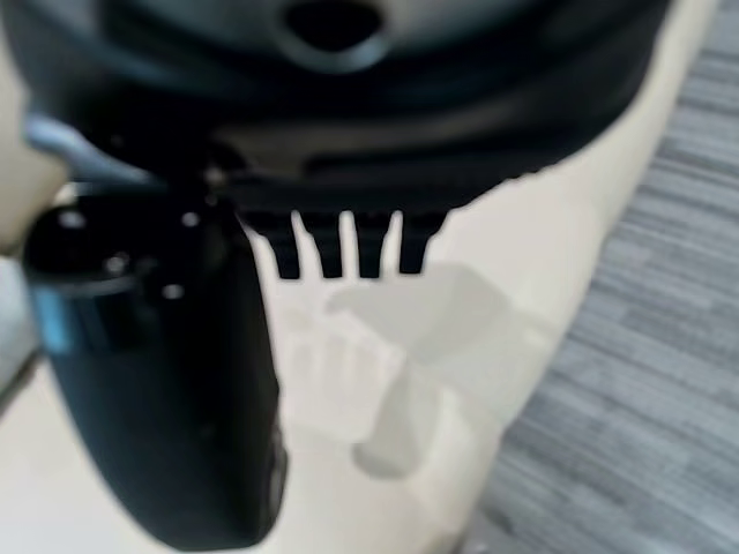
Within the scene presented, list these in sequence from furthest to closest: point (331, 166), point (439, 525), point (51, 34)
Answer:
point (439, 525), point (331, 166), point (51, 34)

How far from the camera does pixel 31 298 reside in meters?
0.056

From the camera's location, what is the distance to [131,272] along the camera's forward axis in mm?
58

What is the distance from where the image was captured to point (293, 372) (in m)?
0.275

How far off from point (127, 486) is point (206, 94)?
0.268 ft

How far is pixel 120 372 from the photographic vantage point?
6.4 cm

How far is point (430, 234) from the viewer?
0.118 meters

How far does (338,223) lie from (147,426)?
0.070 metres

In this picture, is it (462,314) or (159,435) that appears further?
(462,314)

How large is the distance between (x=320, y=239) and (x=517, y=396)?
0.766 ft

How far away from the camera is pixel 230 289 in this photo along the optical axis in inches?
2.78

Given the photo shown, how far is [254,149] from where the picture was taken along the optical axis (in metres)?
0.059

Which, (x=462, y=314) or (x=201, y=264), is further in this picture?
(x=462, y=314)

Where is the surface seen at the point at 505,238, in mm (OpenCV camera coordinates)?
(119, -43, 301)

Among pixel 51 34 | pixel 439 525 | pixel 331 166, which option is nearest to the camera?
pixel 51 34

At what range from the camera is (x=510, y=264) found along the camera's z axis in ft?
0.969

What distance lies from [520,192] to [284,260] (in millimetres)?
256

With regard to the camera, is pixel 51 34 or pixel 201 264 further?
pixel 201 264

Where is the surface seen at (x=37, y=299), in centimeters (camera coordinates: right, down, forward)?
(-5.3, 0.2, 5.6)

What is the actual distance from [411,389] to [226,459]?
0.205m

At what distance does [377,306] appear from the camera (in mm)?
292

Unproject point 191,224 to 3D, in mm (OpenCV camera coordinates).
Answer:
(-32, -12, 63)

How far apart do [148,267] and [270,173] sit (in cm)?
2.7
